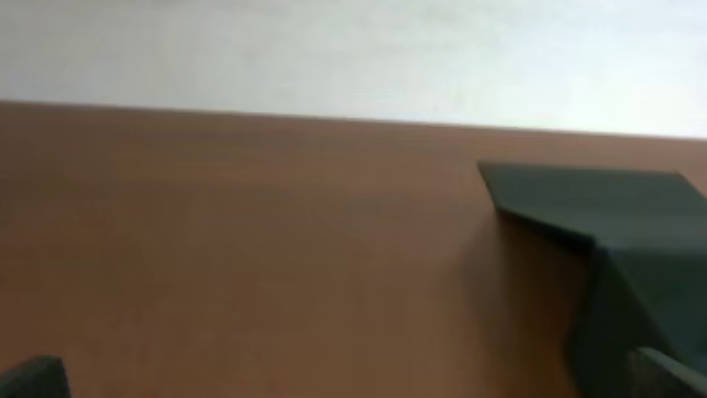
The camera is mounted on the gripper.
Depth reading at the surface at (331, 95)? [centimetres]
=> 62.2cm, roughly.
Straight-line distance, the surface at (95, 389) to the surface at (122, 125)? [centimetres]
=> Around 34.1cm.
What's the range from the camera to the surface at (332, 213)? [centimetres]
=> Maybe 47.0cm.
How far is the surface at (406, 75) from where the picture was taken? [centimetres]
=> The surface at (406, 75) sits about 61.2cm away.
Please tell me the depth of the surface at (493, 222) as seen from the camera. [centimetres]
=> About 47.7cm from the camera.
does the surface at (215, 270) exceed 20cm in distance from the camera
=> yes
